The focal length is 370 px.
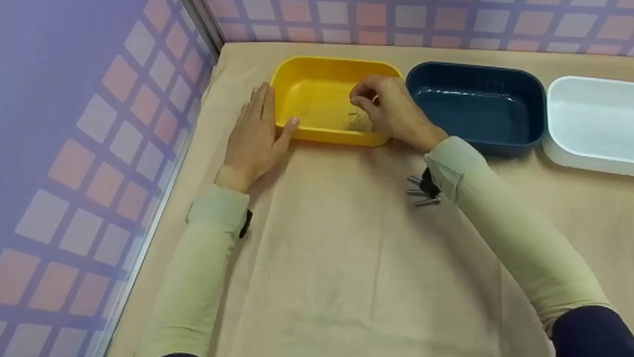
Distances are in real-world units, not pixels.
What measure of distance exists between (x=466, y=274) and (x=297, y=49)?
0.58m

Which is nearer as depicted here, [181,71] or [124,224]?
[124,224]

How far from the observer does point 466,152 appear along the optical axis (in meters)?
0.47

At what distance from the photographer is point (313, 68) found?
2.424ft

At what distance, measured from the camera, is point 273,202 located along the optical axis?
0.66m

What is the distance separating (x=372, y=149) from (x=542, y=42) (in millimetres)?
411

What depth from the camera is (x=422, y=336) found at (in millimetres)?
530

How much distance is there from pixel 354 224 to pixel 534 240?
28.9cm

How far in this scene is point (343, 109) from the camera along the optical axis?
0.72 metres

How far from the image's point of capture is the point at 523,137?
24.41 inches

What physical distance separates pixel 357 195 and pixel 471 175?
9.16 inches

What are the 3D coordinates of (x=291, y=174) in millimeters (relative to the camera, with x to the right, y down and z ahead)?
(-44, -7, 678)

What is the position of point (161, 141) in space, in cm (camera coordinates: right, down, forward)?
(-29.0, -7.0, 73.9)

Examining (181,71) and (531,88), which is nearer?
(531,88)

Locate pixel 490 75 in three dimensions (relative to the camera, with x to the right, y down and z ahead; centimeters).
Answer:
(34.5, -20.4, 69.0)

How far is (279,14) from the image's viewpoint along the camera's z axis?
76.7 centimetres

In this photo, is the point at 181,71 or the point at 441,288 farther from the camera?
the point at 181,71

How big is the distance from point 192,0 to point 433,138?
56.0 cm

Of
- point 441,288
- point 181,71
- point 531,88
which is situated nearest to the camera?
point 441,288

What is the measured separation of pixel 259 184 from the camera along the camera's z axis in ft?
2.24

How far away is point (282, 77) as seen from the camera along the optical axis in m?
0.75

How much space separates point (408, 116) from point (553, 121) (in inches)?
10.71

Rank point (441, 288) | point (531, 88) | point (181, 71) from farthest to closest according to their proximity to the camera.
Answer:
1. point (181, 71)
2. point (531, 88)
3. point (441, 288)
